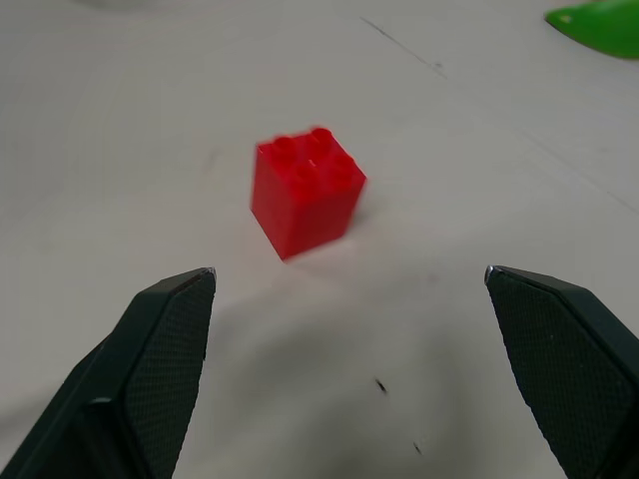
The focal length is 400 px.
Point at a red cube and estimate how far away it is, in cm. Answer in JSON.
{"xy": [305, 192], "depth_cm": 13.0}
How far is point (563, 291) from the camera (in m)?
0.08
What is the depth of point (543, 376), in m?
0.08
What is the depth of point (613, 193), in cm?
21.6
